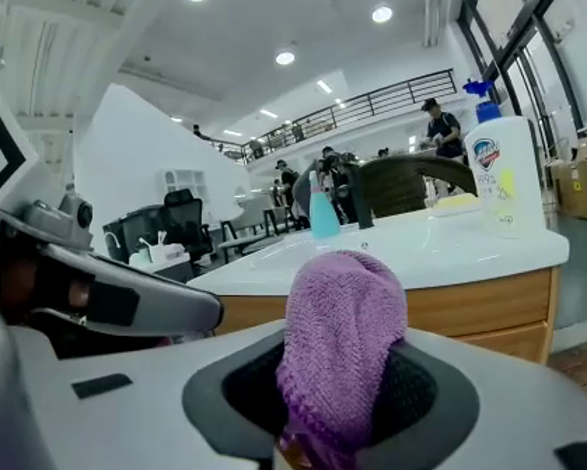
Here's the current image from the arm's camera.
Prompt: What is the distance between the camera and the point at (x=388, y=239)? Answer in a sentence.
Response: The distance between the lens and the point at (x=388, y=239) is 35.8 centimetres.

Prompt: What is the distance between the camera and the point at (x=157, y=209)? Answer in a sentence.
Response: The distance between the lens and the point at (x=157, y=209) is 248.3 centimetres.

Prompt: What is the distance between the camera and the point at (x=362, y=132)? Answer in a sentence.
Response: The distance between the lens and the point at (x=362, y=132) is 546.4 centimetres.

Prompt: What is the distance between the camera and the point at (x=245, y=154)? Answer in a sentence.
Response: The distance between the lens and the point at (x=245, y=154) is 635.6 centimetres.

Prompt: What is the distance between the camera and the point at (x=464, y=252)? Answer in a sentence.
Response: The distance between the lens and the point at (x=464, y=252) is 19.1 centimetres.

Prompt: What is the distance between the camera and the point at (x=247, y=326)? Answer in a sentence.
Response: The distance between the lens and the point at (x=247, y=326) is 36.4 centimetres.

